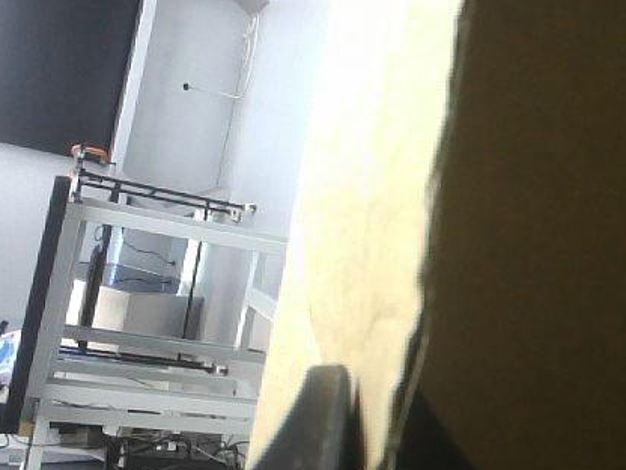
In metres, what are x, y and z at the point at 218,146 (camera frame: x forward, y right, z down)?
(6.190, -0.773, -0.729)

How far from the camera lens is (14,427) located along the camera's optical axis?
262.3 centimetres

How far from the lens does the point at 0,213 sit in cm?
534.1

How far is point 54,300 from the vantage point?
268.9 cm

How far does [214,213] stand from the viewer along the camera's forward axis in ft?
18.70

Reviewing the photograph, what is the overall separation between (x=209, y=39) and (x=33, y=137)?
1.63 metres

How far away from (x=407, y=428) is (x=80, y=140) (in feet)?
18.77

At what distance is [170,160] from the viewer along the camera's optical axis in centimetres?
603.9

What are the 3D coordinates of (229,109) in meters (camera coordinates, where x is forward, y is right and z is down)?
(6.231, -0.691, -1.048)

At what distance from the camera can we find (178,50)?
6.07 m

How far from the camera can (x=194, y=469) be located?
211.16 inches

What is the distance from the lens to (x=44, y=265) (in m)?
2.66

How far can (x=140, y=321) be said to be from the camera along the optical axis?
5701 millimetres

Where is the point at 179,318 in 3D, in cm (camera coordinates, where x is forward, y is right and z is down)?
(581.0, -101.8, 64.2)

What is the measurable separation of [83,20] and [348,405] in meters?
5.84
